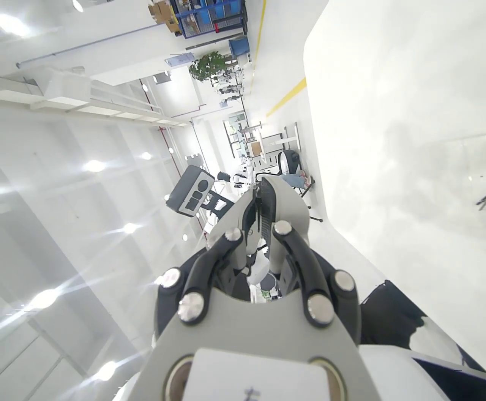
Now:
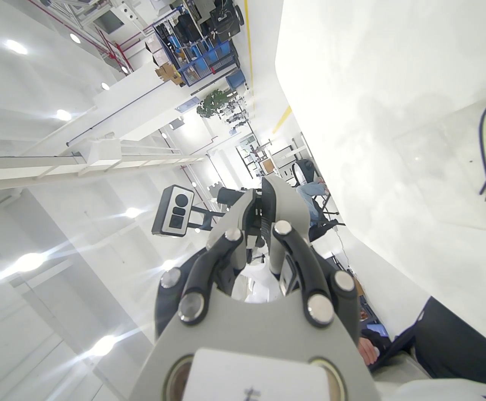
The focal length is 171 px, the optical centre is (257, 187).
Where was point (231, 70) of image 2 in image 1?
[237, 34]
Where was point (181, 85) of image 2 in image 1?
[177, 34]
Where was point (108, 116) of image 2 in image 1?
[78, 45]
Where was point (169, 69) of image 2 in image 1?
[166, 11]
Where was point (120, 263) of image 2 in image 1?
[74, 218]
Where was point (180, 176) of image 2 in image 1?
[157, 138]
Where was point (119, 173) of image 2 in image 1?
[83, 118]
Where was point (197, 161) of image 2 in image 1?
[178, 126]
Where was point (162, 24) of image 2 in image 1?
out of view
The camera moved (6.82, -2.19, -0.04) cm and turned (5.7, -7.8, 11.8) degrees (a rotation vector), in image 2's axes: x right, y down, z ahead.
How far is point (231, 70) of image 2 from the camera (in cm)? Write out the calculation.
Same point in image 1: (237, 34)
Lens distortion: small
With the camera's turn undone = (237, 34) rotated by (-5.7, 7.8, -11.8) degrees = (235, 69)
Disparity in x = 235 − 231 = 4 px, too small to triangulate
Estimated depth ≈ 452.6 cm
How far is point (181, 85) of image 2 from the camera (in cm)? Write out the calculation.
Same point in image 1: (177, 34)
Lens distortion: small
With the camera's turn undone = (177, 34) rotated by (-5.7, 7.8, -11.8) degrees = (185, 84)
Disparity in x = 185 − 181 = 4 px, too small to triangulate
Estimated depth ≈ 435.7 cm
